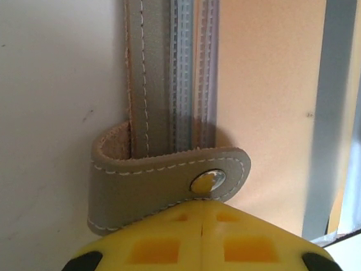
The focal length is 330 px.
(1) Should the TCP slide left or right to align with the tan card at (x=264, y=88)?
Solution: right
